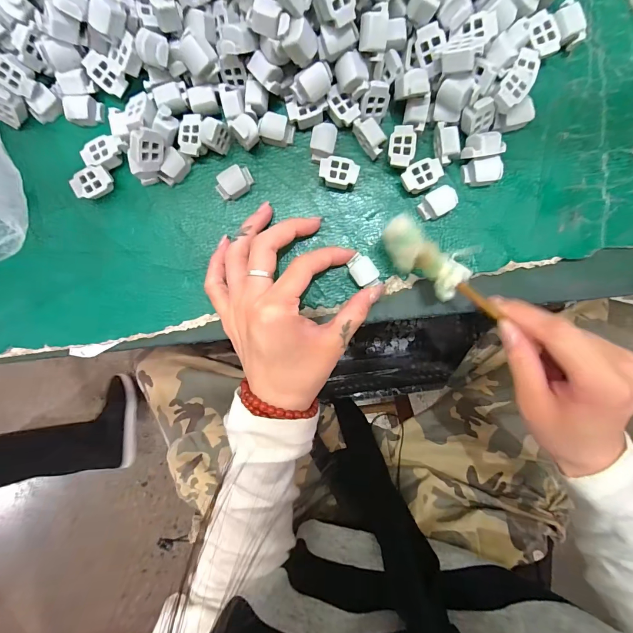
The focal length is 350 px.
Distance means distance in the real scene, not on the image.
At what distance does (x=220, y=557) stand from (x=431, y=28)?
1.329ft

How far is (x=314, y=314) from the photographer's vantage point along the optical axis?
0.263 metres

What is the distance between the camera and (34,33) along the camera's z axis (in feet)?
0.756

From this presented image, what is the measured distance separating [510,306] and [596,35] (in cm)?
20.1

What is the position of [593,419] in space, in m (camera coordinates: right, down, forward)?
(0.161, 0.060, 0.202)

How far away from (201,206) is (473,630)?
15.26 inches

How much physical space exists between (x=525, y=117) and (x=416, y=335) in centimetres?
84.1

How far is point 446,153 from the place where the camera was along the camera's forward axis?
236mm

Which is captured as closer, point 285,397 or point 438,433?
point 285,397

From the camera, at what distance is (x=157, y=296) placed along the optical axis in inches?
10.63

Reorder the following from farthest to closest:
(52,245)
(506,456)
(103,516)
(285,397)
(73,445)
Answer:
(103,516) → (73,445) → (506,456) → (52,245) → (285,397)

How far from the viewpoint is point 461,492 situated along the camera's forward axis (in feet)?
1.361

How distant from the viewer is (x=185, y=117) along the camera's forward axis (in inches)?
9.66

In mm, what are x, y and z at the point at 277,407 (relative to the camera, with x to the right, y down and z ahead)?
(-26, 61, 230)

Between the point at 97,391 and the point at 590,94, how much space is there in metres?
1.308

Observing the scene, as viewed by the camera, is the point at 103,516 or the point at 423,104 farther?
the point at 103,516

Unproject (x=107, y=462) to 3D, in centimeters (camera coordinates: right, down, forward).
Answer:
(-60.3, 42.1, 100.5)

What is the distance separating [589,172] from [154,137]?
30.3 centimetres

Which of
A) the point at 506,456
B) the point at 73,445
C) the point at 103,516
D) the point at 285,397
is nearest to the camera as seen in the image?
the point at 285,397

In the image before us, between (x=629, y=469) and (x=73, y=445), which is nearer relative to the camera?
(x=629, y=469)

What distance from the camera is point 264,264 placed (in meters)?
0.227

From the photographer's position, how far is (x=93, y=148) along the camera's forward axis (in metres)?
0.249

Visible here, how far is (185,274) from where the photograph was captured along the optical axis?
0.265 meters
